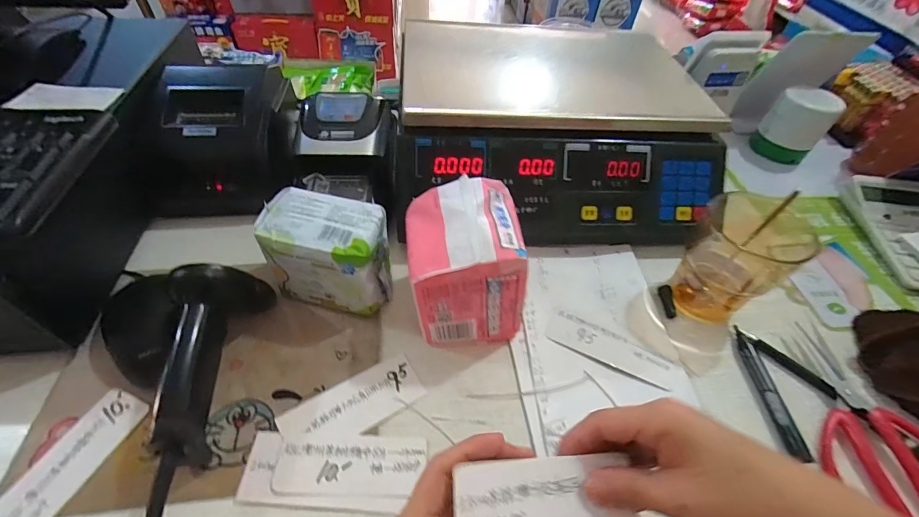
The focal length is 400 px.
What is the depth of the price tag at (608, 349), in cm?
36.2
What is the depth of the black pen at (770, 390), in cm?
34.0
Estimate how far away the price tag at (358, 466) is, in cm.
29.0
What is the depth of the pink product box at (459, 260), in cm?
34.6
